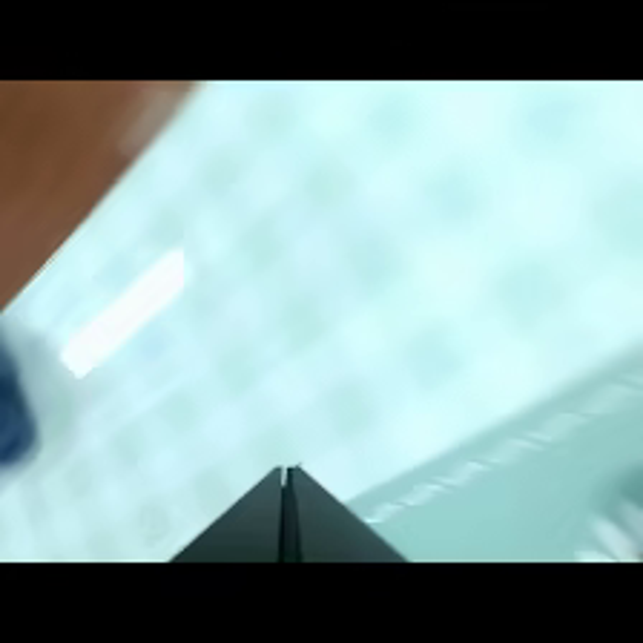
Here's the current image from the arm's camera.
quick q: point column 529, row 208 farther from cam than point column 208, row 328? no
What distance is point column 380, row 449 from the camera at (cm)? 48.6 cm
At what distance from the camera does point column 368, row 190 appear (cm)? 49.5 cm
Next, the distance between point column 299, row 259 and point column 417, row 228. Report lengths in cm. 10.0 cm
